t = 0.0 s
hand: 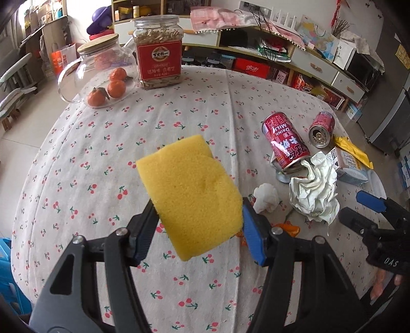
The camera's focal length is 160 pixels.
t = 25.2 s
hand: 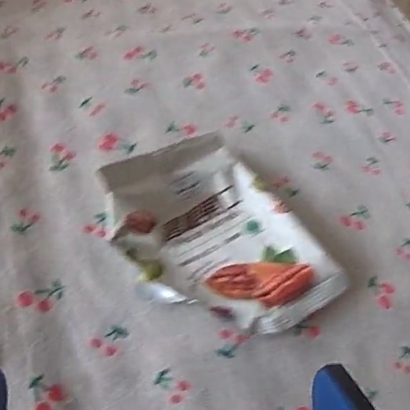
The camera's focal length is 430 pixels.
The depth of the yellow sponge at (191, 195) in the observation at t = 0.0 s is 10.5 centimeters.
